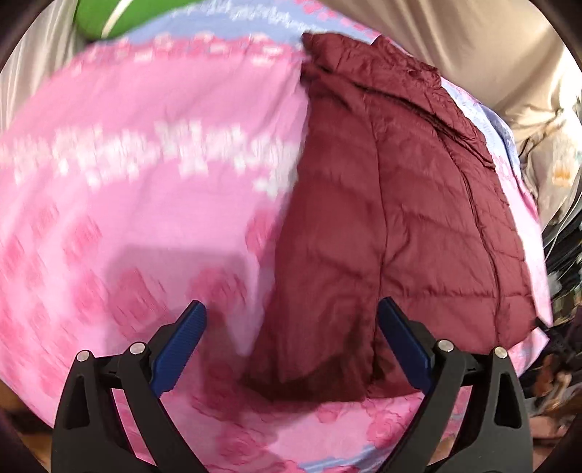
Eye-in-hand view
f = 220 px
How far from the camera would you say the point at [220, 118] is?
Roughly 0.167 metres.
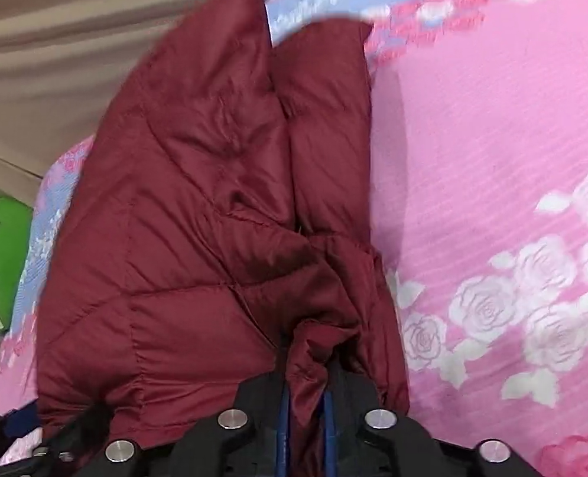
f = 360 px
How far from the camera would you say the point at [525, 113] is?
Roughly 0.158 metres.
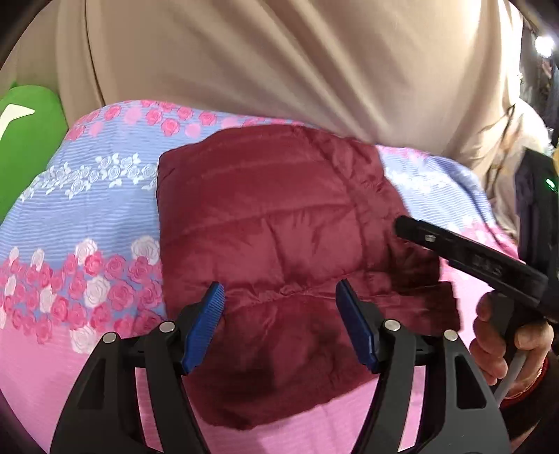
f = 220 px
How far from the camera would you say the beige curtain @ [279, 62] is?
Roughly 0.303 metres.
